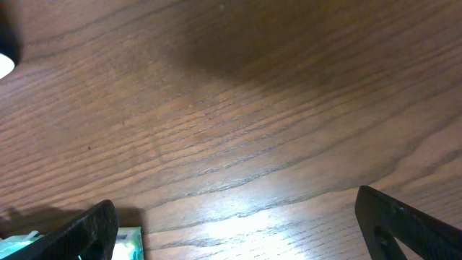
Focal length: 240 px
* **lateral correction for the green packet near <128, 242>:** left
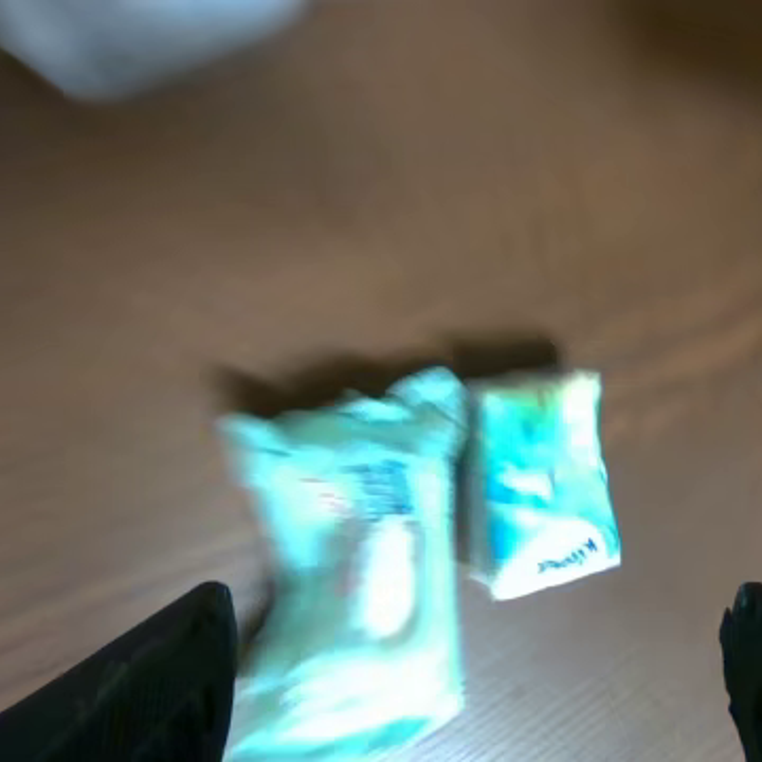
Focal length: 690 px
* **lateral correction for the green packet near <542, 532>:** right
